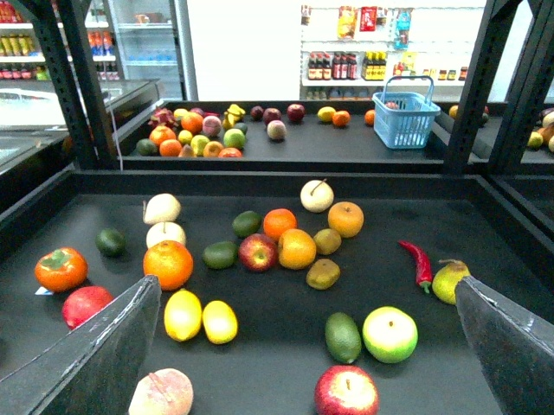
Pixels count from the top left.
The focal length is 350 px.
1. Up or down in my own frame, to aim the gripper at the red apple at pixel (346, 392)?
You'd move down.
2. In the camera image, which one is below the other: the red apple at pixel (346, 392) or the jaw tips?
The red apple at pixel (346, 392) appears below the jaw tips in the camera image.
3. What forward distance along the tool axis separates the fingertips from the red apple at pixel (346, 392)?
20.3 cm in the pointing direction.
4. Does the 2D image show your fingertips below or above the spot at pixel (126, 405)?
In the 2D image, the fingertips are above the spot at pixel (126, 405).
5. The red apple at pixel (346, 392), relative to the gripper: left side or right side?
right
